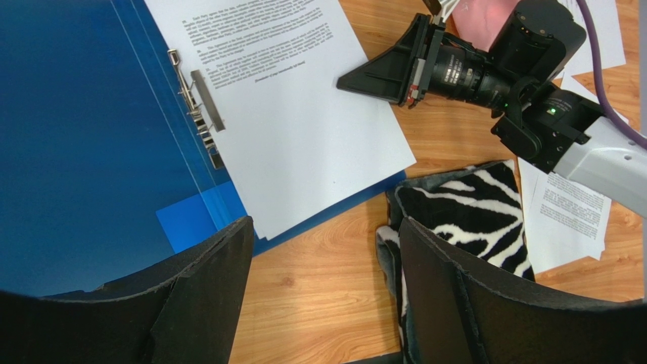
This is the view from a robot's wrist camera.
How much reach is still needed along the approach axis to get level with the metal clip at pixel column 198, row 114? 214 millimetres
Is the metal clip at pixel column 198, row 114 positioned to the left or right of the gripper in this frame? left
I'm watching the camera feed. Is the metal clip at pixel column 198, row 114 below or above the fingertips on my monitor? above
